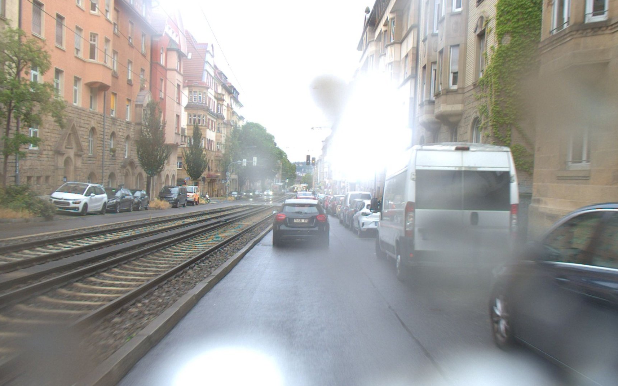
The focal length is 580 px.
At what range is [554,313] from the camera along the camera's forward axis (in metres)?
5.05

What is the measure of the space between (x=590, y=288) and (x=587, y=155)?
1161 centimetres

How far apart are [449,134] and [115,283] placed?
21.1m

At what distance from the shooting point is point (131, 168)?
5361 centimetres

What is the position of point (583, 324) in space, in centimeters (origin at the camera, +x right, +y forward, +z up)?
(212, 451, -97)

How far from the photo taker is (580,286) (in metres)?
4.61

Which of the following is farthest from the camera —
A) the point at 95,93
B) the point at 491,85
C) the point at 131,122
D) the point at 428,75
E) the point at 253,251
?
the point at 131,122

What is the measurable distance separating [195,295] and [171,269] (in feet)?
14.7

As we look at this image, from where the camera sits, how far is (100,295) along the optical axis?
8.95 metres

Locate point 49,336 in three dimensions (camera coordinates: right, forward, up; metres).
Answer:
(-2.83, 6.30, -1.49)

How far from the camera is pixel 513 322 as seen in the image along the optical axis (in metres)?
5.98

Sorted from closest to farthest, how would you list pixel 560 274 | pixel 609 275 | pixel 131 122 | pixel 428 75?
pixel 609 275 → pixel 560 274 → pixel 428 75 → pixel 131 122

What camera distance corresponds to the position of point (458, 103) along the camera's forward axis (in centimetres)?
2581

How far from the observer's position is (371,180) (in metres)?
60.9

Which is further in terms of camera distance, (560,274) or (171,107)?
(171,107)

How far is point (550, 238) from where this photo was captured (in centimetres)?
550

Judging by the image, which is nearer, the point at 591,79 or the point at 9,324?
the point at 9,324

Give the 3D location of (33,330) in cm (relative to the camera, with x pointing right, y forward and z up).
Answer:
(-319, 669, -151)

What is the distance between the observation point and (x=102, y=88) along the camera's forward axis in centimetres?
4345

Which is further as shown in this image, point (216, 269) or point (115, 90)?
point (115, 90)

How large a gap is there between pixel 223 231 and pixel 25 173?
14534mm

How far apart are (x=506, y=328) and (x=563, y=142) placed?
36.2 feet

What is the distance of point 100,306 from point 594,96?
12445mm
